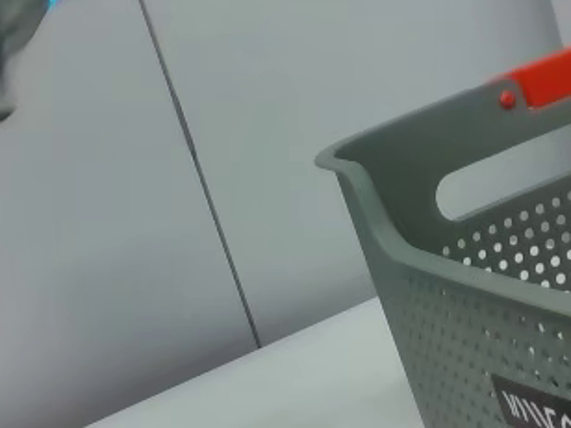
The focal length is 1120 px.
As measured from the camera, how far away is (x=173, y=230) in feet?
3.025

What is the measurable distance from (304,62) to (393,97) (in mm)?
86

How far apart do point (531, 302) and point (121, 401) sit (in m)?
0.600

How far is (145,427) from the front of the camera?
833mm

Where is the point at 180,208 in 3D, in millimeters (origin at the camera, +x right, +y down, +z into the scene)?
(-86, -5, 921)

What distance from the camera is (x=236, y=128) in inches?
36.46

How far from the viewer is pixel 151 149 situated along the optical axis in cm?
90.6

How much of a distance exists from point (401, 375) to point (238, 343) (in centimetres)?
21.9

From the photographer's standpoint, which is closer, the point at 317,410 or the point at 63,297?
the point at 317,410

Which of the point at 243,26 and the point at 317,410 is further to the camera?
the point at 243,26

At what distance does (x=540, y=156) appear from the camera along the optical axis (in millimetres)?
1003

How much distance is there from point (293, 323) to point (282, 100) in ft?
0.630

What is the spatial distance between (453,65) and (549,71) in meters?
0.362

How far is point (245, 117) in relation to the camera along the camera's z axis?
92.7 centimetres

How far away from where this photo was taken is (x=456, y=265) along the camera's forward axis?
43.9 cm

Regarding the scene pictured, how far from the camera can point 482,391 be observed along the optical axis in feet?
1.532

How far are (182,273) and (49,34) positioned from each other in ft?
0.732

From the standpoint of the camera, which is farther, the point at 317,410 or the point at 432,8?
the point at 432,8

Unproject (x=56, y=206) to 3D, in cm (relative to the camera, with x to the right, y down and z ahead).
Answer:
(-18.2, -0.6, 88.7)

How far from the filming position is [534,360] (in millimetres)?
410

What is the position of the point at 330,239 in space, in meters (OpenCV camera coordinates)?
(0.039, 0.022, 0.968)
